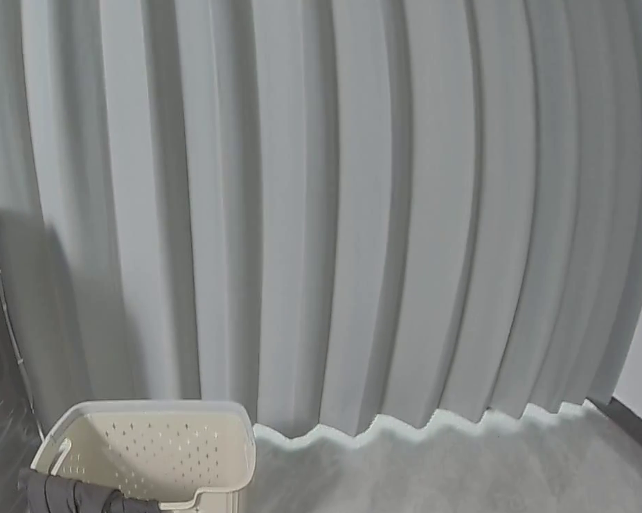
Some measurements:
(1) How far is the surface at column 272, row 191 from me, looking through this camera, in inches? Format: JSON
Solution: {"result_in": 37.9}
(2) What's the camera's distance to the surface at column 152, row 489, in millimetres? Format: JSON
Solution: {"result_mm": 648}
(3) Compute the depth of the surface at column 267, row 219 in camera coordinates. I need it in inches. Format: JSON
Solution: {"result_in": 38.4}
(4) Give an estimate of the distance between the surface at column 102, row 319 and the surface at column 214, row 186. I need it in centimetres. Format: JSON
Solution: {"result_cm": 48.6}
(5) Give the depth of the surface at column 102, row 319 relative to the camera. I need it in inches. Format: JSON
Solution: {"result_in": 34.4}
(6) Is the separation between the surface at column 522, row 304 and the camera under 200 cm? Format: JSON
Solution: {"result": true}
